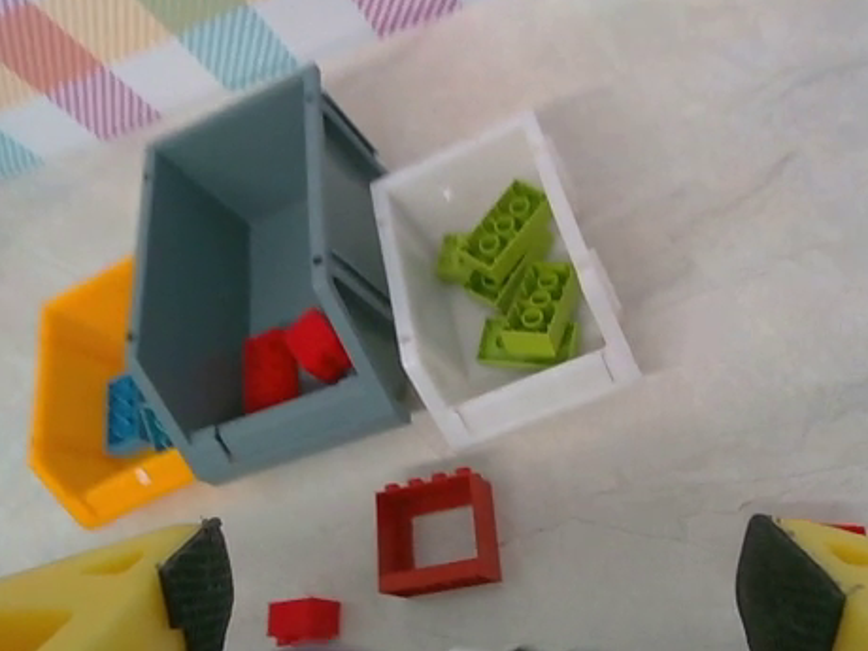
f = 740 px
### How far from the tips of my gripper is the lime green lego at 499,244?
0.384 meters

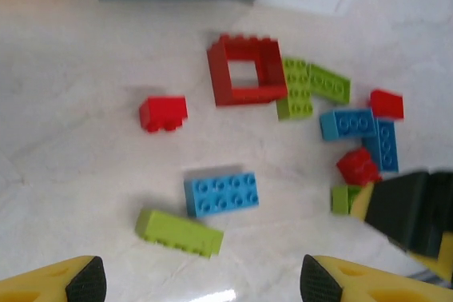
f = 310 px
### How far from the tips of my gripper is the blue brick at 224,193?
0.181 meters

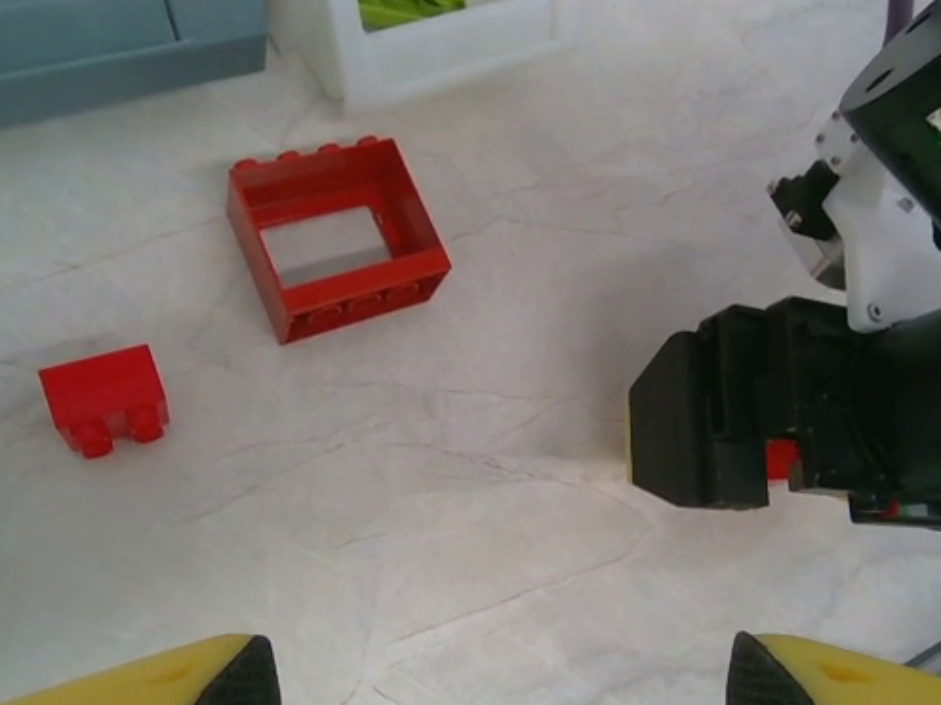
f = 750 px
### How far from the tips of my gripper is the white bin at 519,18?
0.293 meters

